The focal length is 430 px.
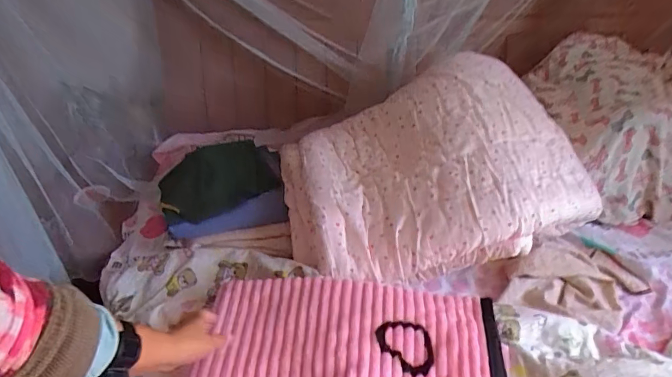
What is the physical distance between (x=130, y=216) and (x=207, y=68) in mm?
475

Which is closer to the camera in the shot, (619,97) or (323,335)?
(323,335)

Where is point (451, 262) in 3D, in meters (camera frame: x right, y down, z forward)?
(0.231, 0.149, 0.868)

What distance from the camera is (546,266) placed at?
0.916 meters

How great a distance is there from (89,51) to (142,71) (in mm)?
157

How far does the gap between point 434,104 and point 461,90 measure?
7.1 cm

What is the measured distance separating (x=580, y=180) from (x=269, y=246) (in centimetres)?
68.4

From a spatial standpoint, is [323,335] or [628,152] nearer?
[323,335]

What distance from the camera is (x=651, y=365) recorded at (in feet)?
2.179

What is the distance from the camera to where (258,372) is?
0.708 metres

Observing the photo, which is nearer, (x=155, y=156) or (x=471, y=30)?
(x=471, y=30)

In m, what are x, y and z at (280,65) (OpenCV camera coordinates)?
(-0.156, -0.349, 1.223)

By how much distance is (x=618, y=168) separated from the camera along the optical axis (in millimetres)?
1072

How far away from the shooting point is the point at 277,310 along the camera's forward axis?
0.789 m

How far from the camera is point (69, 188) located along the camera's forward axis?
1.026 m

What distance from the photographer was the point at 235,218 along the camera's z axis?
1.011 m

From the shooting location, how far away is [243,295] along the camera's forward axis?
2.723 ft

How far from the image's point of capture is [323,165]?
3.303 ft

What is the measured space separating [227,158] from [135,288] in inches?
15.11

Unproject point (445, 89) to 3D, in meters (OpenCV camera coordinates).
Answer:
(0.257, -0.231, 1.012)

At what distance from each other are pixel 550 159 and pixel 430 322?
43.9 centimetres

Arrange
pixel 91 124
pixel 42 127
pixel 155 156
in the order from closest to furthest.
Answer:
pixel 42 127 → pixel 91 124 → pixel 155 156

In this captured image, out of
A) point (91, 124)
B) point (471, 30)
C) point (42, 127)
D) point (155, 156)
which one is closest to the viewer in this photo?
point (42, 127)
